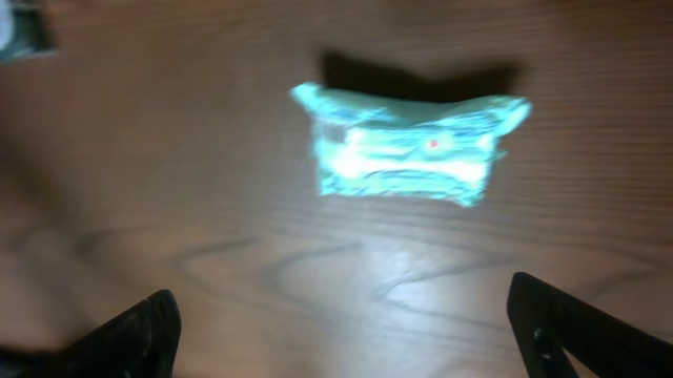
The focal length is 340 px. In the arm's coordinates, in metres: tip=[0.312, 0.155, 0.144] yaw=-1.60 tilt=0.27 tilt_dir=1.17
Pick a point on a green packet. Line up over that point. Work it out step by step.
Green packet: pixel (410, 148)
Where the gripper would land: (385, 182)
Error right in the image ~ 0.013 m
Error up in the image ~ 0.022 m
Image right, in the arm's axes = (cos(yaw), sin(yaw)) = (cos(-1.60), sin(-1.60)) = (-0.029, -1.000)
Image up, in the arm's axes = (-sin(yaw), cos(yaw)) = (1.000, -0.029)
Move = error right * image right + error up * image up = 0.013 * (-0.029, -1.000) + 0.022 * (1.000, -0.029) = (0.022, -0.014) m
New position = tip + move = (0.312, 0.155) + (0.022, -0.014) = (0.334, 0.141) m
Distance to move = sqrt(0.022**2 + (-0.014)**2) = 0.026 m
Lined up already (within 0.02 m)? 0.026 >= 0.02, so no
